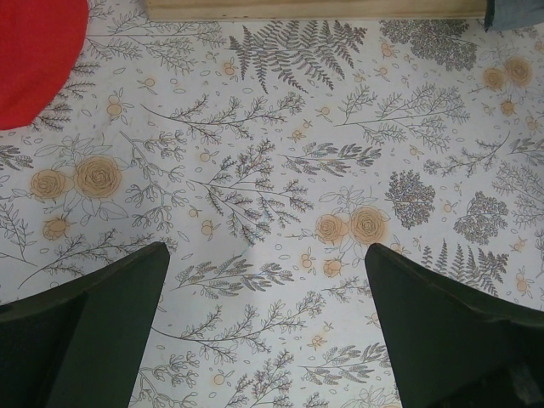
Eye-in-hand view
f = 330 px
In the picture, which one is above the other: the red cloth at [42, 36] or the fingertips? the red cloth at [42, 36]
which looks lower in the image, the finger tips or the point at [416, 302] the point at [416, 302]
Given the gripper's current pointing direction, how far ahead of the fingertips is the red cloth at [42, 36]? 208 millimeters
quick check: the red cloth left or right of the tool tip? left
